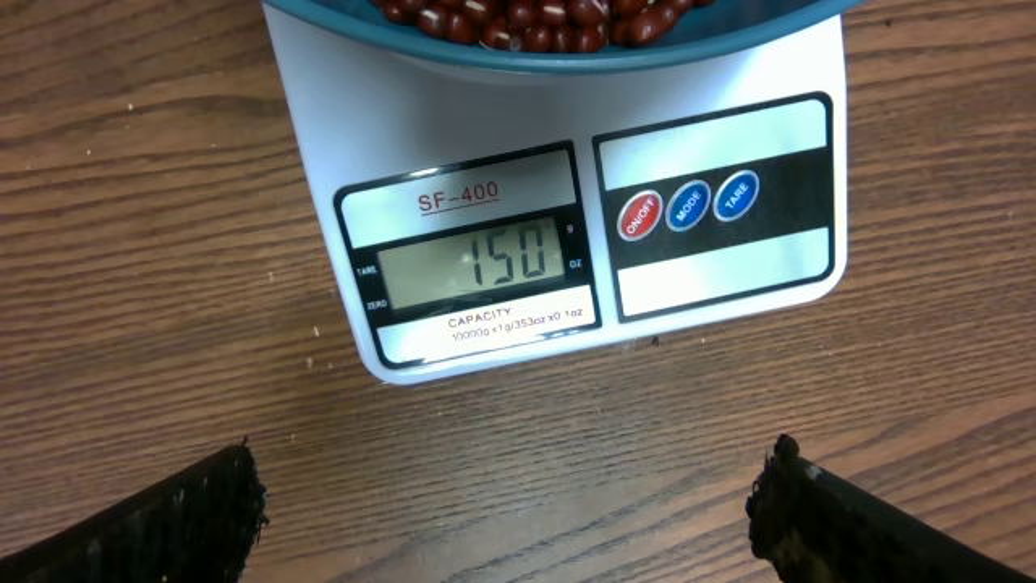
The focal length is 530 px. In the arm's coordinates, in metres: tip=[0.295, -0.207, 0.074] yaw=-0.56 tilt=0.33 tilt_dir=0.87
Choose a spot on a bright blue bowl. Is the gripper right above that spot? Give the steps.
Bright blue bowl: pixel (709, 39)
Where the gripper would land: (506, 372)
Gap right in the picture ~ 0.023 m
Gap up in the picture ~ 0.069 m
Picture right, in the arm's axes = (cos(yaw), sin(yaw)) = (cos(-0.56), sin(-0.56)) = (0.847, -0.531)
Picture up, in the arm's axes = (-sin(yaw), cos(yaw)) = (0.531, 0.847)
Move = gap right * picture right + gap up * picture up = 0.023 * (0.847, -0.531) + 0.069 * (0.531, 0.847) = (0.056, 0.046) m
Goal = tip + move = (0.295, -0.207) + (0.056, 0.046) = (0.351, -0.161) m
Distance to move = sqrt(0.056**2 + 0.046**2) = 0.072 m
Lined up (within 0.02 m)? 0.072 >= 0.02, so no
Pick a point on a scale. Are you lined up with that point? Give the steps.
Scale: pixel (580, 211)
Where the gripper would land: (506, 372)
Gap right in the picture ~ 0.020 m
Gap up in the picture ~ 0.048 m
Picture right, in the arm's axes = (cos(yaw), sin(yaw)) = (cos(-0.56), sin(-0.56)) = (0.847, -0.531)
Picture up, in the arm's axes = (-sin(yaw), cos(yaw)) = (0.531, 0.847)
Move = gap right * picture right + gap up * picture up = 0.020 * (0.847, -0.531) + 0.048 * (0.531, 0.847) = (0.042, 0.030) m
Goal = tip + move = (0.295, -0.207) + (0.042, 0.030) = (0.337, -0.177) m
Distance to move = sqrt(0.042**2 + 0.030**2) = 0.052 m
Lined up (within 0.02 m)? 0.052 >= 0.02, so no
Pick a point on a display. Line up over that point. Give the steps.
Display: pixel (488, 259)
Where the gripper would land: (506, 372)
Gap right in the picture ~ -0.006 m
Gap up in the picture ~ 0.034 m
Picture right, in the arm's axes = (cos(yaw), sin(yaw)) = (cos(-0.56), sin(-0.56)) = (0.847, -0.531)
Picture up, in the arm's axes = (-sin(yaw), cos(yaw)) = (0.531, 0.847)
Move = gap right * picture right + gap up * picture up = -0.006 * (0.847, -0.531) + 0.034 * (0.531, 0.847) = (0.013, 0.032) m
Goal = tip + move = (0.295, -0.207) + (0.013, 0.032) = (0.308, -0.175) m
Distance to move = sqrt(0.013**2 + 0.032**2) = 0.035 m
Lined up to begin with (within 0.02 m)? 0.035 >= 0.02, so no
